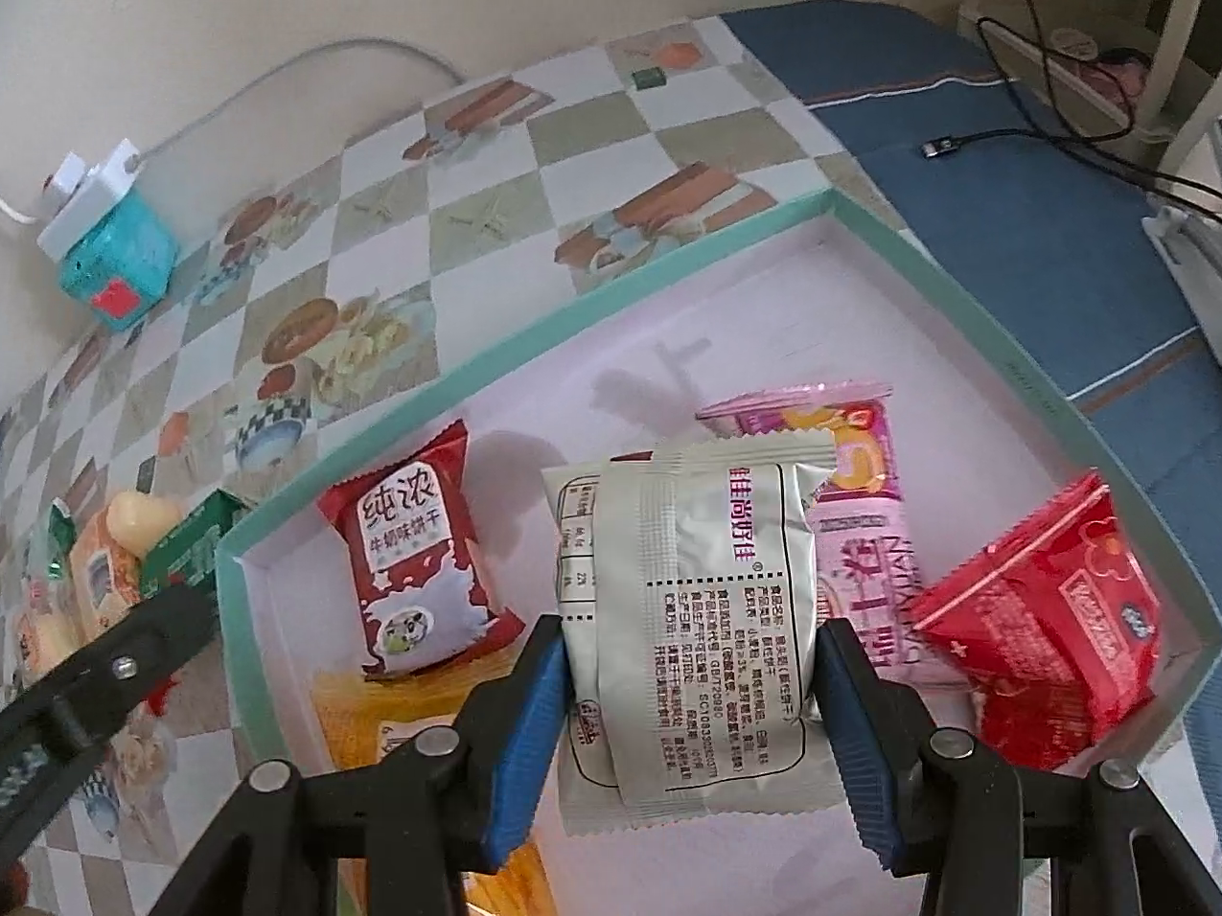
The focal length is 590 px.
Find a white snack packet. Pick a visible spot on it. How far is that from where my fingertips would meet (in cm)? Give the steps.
Where the fingertips would meet: at (691, 636), depth ≈ 12.9 cm
White snack packet: at (684, 549), depth ≈ 11.3 cm
Ahead = object depth - fingertip depth = 11.3 - 12.9 = -1.6 cm
Right of the fingertips ≈ -0.1 cm
Down from the fingertips ≈ -2.2 cm
Total distance = sqrt(ahead^2 + right^2 + down^2) = sqrt((-1.6)^2 + (-0.1)^2 + (-2.2)^2) = 2.7 cm
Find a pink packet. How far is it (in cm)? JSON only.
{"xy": [865, 561], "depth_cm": 14.4}
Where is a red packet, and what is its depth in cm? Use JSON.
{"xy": [1051, 618], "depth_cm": 12.8}
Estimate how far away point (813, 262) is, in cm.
23.4
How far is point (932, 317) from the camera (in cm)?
20.8
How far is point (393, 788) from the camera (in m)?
0.064
